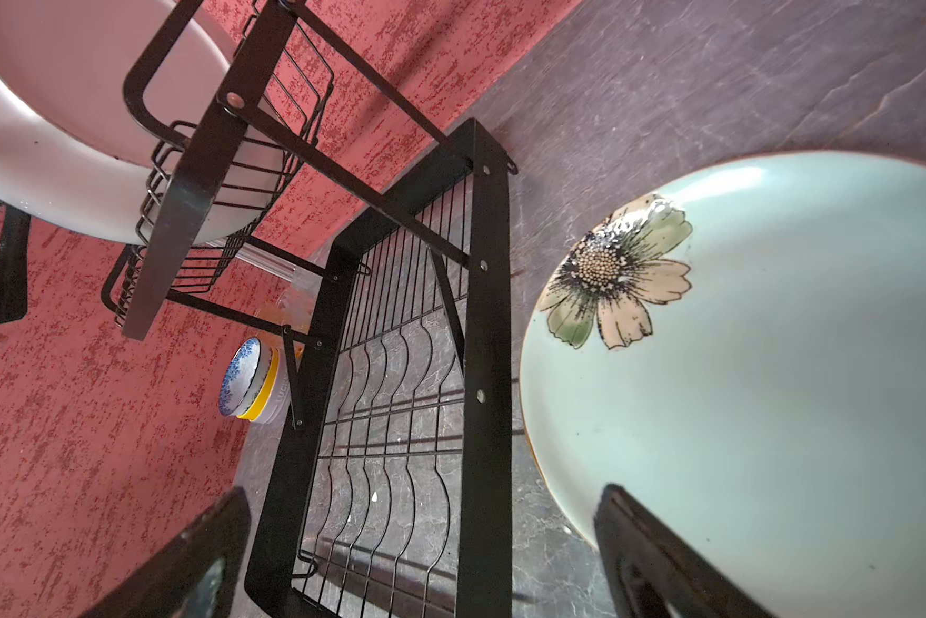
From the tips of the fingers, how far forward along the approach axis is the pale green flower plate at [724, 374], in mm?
about 80 mm

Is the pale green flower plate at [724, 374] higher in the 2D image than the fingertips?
yes

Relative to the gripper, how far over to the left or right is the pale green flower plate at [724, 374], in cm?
15.4 cm to the right

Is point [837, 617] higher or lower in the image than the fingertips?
lower

